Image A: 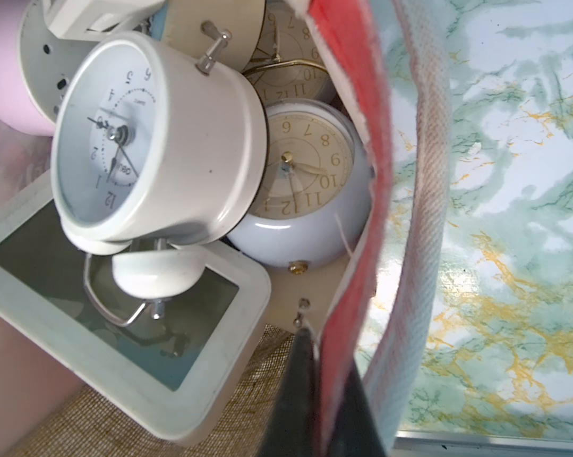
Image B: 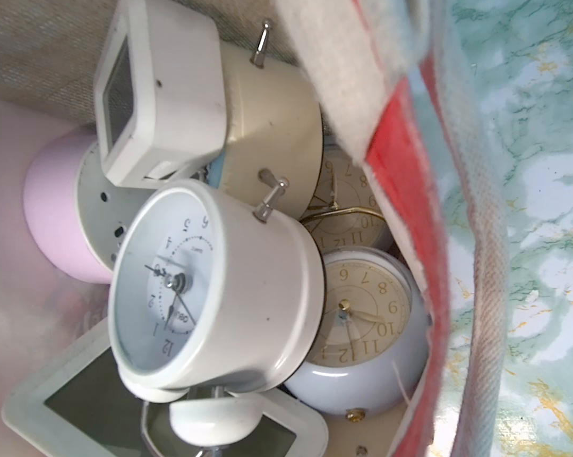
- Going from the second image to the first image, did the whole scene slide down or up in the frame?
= up
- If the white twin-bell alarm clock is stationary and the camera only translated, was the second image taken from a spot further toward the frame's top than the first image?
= yes
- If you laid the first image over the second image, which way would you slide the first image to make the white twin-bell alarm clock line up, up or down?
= down
